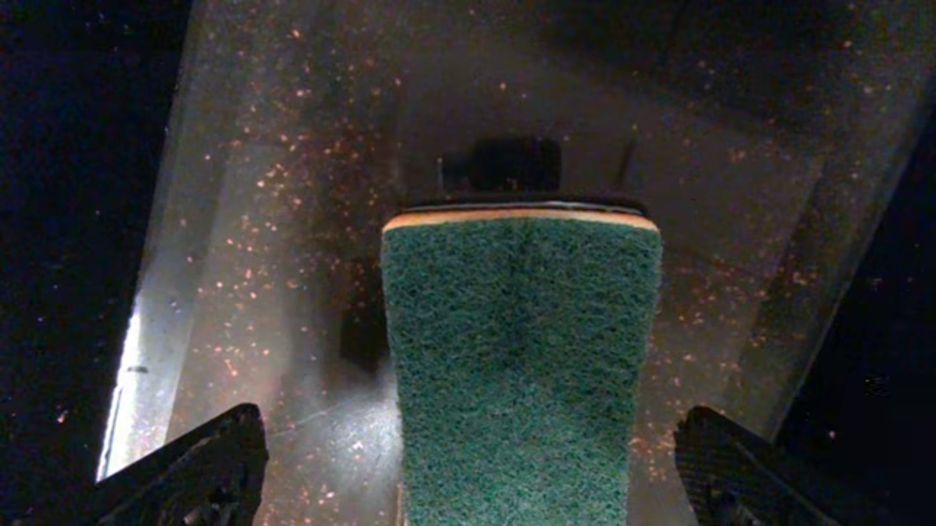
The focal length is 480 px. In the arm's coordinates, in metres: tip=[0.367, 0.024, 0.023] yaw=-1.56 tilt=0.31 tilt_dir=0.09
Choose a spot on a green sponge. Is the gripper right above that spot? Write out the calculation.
Green sponge: pixel (521, 364)
Going straight down, the gripper lands at: (467, 428)
Offset right in the picture ≈ 0.010 m
Offset up in the picture ≈ 0.014 m
Picture right, in the arm's axes = (cos(yaw), sin(yaw)) = (cos(-1.56), sin(-1.56)) = (0.011, -1.000)
Picture up, in the arm's axes = (-sin(yaw), cos(yaw)) = (1.000, 0.011)
Move = offset right * picture right + offset up * picture up = 0.010 * (0.011, -1.000) + 0.014 * (1.000, 0.011) = (0.014, -0.010) m
Target = tip + move = (0.367, 0.024) + (0.014, -0.010) = (0.381, 0.014) m
Length of the move = sqrt(0.014^2 + (-0.010)^2) = 0.017 m
Lined up (within 0.02 m)? 0.017 < 0.02, so yes
